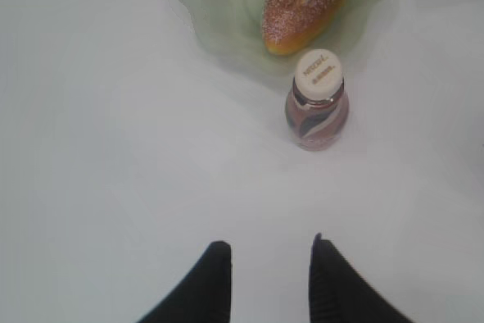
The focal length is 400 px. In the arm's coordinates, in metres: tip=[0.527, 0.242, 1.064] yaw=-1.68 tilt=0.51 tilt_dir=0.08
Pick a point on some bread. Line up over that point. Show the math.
Bread: pixel (300, 8)
Going straight down, the gripper lands at: (295, 233)
Error right in the image ≈ 0.007 m
Error up in the image ≈ 0.212 m
Image right, in the arm's axes = (cos(yaw), sin(yaw)) = (cos(-1.68), sin(-1.68)) = (-0.109, -0.994)
Image up, in the arm's axes = (-sin(yaw), cos(yaw)) = (0.994, -0.109)
Move = error right · image right + error up · image up = 0.007 · (-0.109, -0.994) + 0.212 · (0.994, -0.109) = (0.210, -0.030) m
New position = tip + move = (0.527, 0.242) + (0.210, -0.030) = (0.737, 0.212) m
Length of the move = √(0.210² + (-0.030)²) = 0.212 m
Lined up before moving (within 0.02 m)? 0.212 ≥ 0.02, so no
